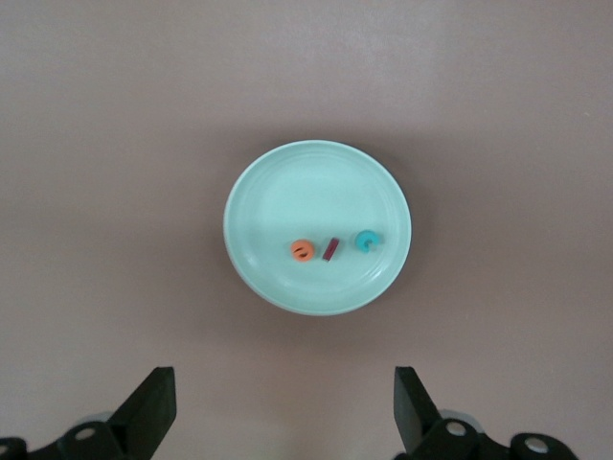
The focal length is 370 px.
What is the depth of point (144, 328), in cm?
49.4
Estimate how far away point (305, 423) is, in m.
0.532
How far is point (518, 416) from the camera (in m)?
0.493
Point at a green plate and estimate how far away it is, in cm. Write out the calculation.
Location: (313, 191)
Opposite edges: (224, 227), (411, 227)
Size in pixels = 411 - 224 = 187 px
Actual size ≈ 19.8 cm
Depth = focal length × actual size / size in pixels = 370 × 19.8 / 187 = 39.2 cm
